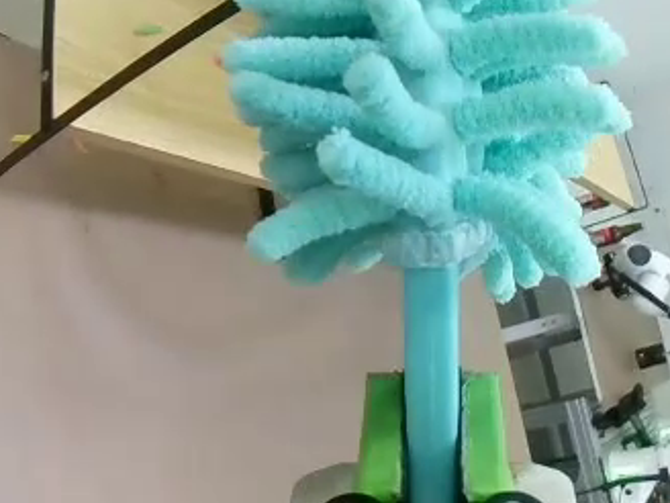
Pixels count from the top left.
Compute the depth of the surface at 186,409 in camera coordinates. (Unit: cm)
67.9 cm.
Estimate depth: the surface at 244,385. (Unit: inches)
29.5 in.
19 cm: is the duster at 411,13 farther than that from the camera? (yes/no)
No.
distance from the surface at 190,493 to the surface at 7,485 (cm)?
19.0 cm.
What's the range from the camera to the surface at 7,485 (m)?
0.506 m.
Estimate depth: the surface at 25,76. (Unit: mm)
629 mm.
